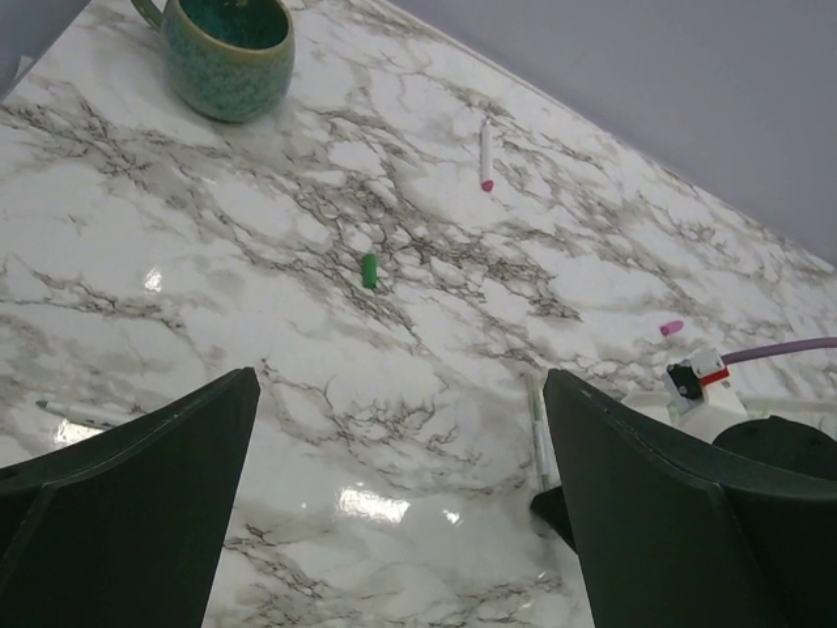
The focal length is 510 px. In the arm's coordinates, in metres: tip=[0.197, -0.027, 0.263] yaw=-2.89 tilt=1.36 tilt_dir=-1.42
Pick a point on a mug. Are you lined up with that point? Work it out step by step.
Mug: pixel (228, 49)
Going straight down, the gripper lands at: (258, 494)
Offset right in the image ~ -0.080 m
Offset up in the image ~ 0.310 m
Image right, in the arm's axes = (cos(yaw), sin(yaw)) = (cos(-2.89), sin(-2.89)) = (-0.969, -0.249)
Image up, in the arm's axes = (-sin(yaw), cos(yaw)) = (0.249, -0.969)
Move = offset right * image right + offset up * image up = -0.080 * (-0.969, -0.249) + 0.310 * (0.249, -0.969) = (0.155, -0.280) m
Goal = tip + move = (0.197, -0.027) + (0.155, -0.280) = (0.352, -0.307) m
Length of the move = sqrt(0.155**2 + (-0.280)**2) = 0.320 m
Lined up (within 0.02 m)? 0.320 >= 0.02, so no
